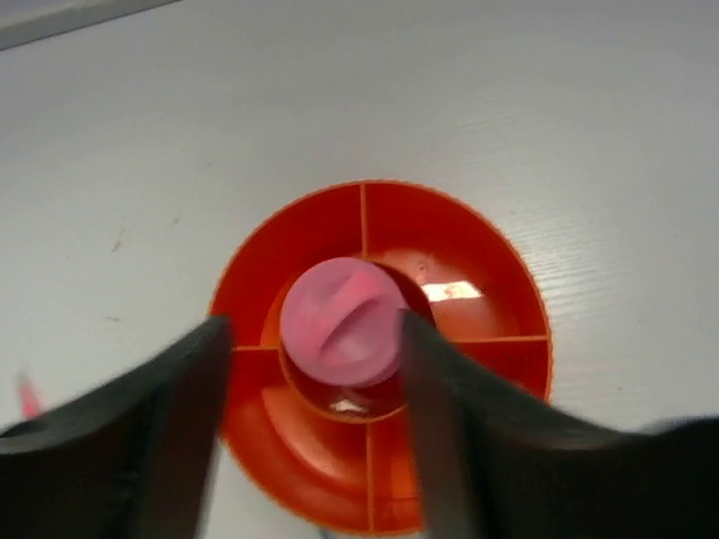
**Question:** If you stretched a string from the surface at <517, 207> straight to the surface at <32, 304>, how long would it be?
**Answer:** about 33 cm

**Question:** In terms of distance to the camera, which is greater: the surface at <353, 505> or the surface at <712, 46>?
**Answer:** the surface at <712, 46>

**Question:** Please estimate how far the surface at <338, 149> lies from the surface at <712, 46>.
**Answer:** about 24 cm

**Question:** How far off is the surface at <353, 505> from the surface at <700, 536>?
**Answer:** about 21 cm

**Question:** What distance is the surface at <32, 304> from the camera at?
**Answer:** about 37 cm

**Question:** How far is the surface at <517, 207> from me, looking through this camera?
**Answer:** about 34 cm

